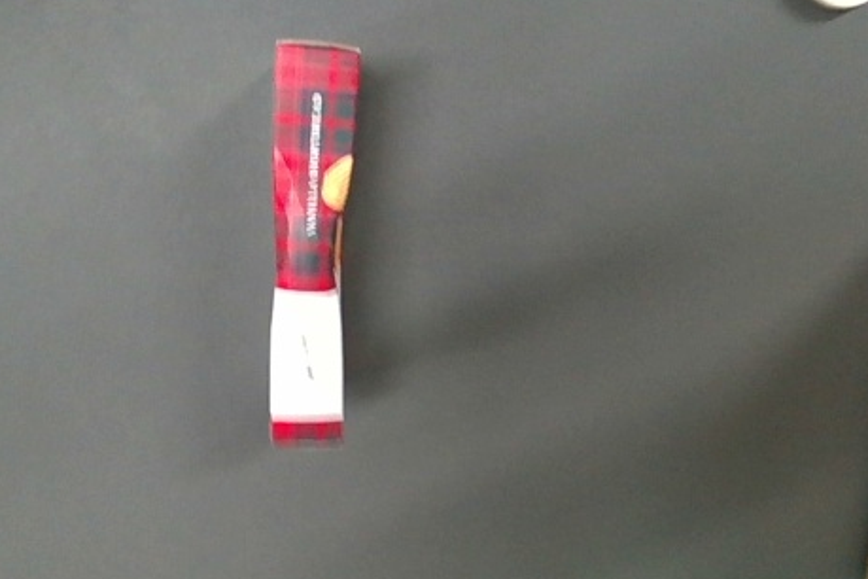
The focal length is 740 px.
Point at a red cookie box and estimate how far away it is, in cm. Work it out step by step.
Pixel: (309, 239)
Endpoints: (305, 442), (318, 41)
Apparent span = √((318 − 305)² + (442 − 41)²) = 401 px
Physical span ≈ 20.5 cm
Distance from the camera = focal length × physical span ÷ apparent span = 740 × 20.5 ÷ 401 = 37.8 cm
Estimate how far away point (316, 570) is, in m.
0.565
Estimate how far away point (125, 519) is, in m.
0.530
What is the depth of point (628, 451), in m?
0.559
